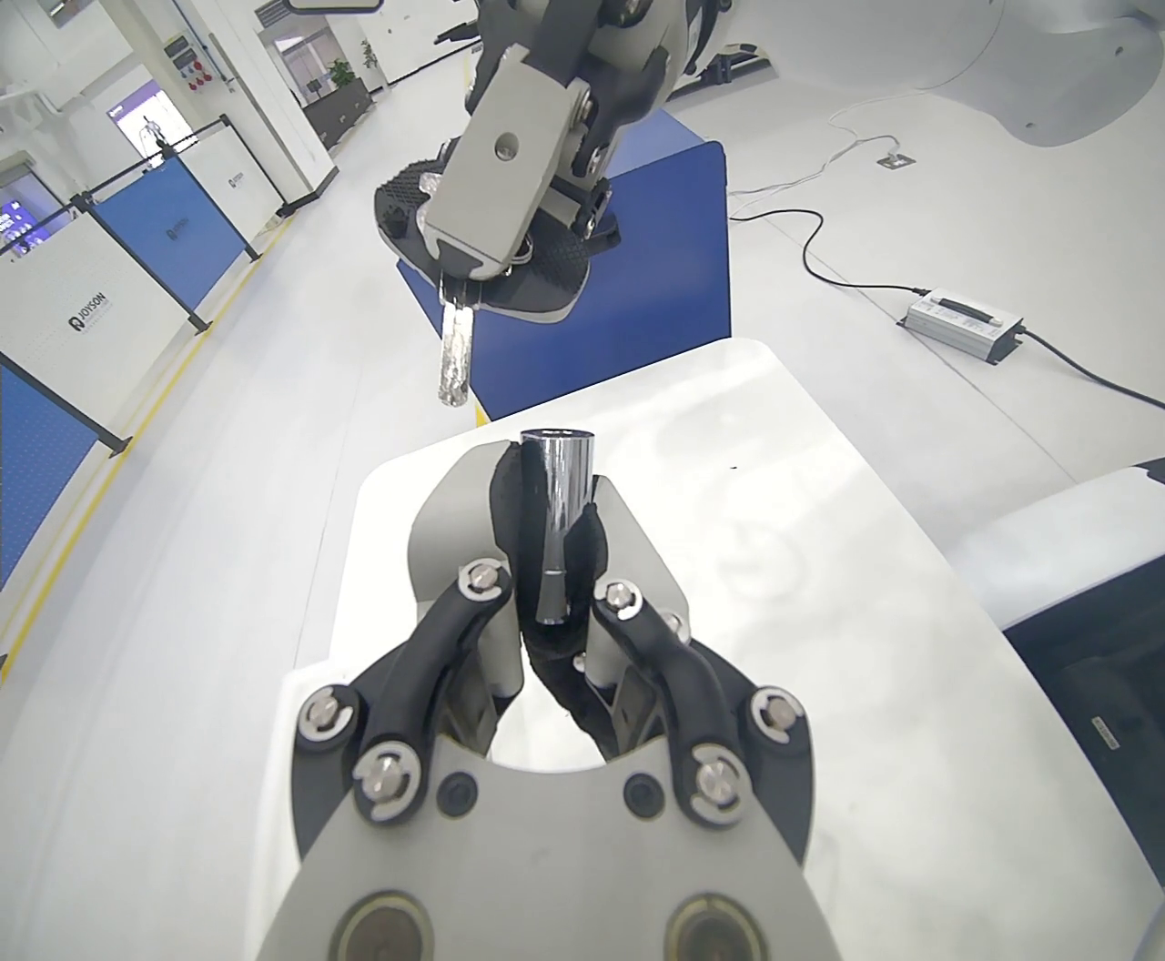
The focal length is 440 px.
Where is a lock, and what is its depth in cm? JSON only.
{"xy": [556, 510], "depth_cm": 11.0}
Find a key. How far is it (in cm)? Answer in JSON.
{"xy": [452, 351], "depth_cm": 11.1}
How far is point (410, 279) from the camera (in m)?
0.551
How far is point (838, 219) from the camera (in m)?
1.722
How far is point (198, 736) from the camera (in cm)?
119.4
